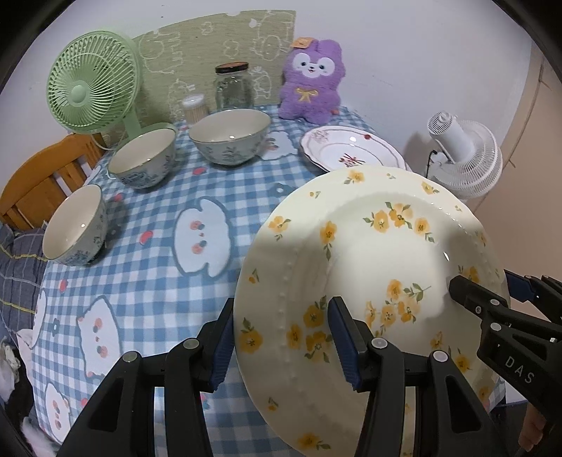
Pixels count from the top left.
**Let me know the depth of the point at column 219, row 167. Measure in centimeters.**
Estimated at 33 centimeters.

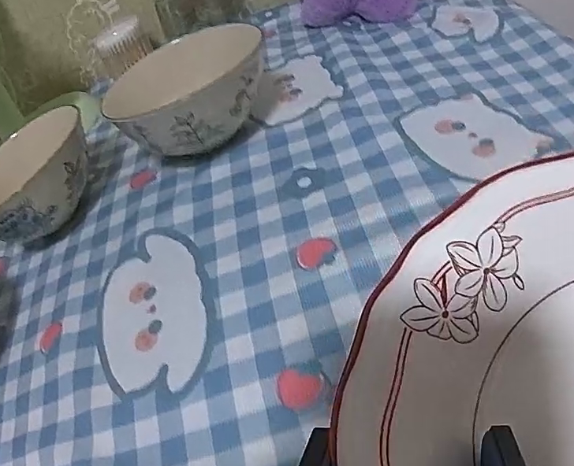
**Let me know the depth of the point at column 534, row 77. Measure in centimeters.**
Estimated at 33 centimeters.

